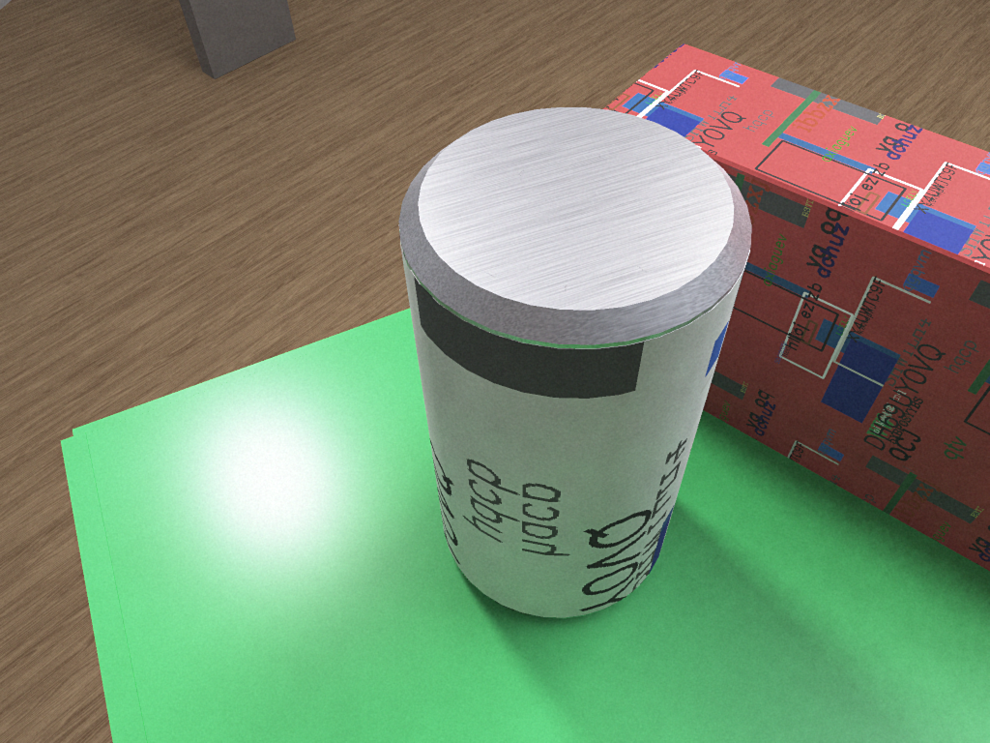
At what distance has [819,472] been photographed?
0.820 ft

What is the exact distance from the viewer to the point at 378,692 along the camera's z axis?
0.213m

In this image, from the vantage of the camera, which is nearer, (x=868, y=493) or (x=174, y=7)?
(x=868, y=493)

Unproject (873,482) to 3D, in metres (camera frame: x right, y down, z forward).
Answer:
(0.111, 0.033, 0.237)

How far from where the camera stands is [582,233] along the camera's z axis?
14.3 centimetres

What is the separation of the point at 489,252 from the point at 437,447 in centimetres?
6.2

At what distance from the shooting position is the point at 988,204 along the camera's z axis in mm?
187

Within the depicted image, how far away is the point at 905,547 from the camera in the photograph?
236 millimetres

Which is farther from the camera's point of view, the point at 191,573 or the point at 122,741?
the point at 191,573

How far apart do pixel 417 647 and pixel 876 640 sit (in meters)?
0.125

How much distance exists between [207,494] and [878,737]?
200 millimetres

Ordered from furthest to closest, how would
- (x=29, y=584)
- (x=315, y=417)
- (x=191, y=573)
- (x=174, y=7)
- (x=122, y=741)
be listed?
(x=174, y=7) → (x=29, y=584) → (x=315, y=417) → (x=191, y=573) → (x=122, y=741)

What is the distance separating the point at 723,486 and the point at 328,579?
0.123 m

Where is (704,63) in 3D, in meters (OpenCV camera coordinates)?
(0.059, -0.087, 0.228)

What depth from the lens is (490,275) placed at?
0.137 m

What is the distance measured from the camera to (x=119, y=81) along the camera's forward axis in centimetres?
276.6

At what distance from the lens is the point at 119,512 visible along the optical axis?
0.249m

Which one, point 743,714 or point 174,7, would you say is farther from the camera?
point 174,7

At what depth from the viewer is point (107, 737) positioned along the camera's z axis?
4.663 feet

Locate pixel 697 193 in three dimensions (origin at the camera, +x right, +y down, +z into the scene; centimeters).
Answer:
(3.7, -3.3, 15.0)

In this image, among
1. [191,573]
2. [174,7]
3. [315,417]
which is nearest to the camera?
[191,573]

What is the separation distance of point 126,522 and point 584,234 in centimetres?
18.0

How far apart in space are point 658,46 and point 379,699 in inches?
116.11
